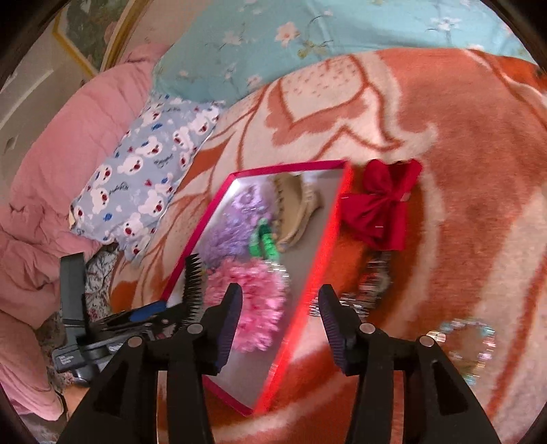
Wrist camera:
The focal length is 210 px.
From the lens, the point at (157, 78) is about 52.3 centimeters away.
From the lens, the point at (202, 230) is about 32.2 centimeters away.
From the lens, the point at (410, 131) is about 23.4 centimeters away.
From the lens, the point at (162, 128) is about 48.0 centimeters away.
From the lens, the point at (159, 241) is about 44.1 centimeters away.
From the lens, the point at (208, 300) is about 20.1 centimeters away.
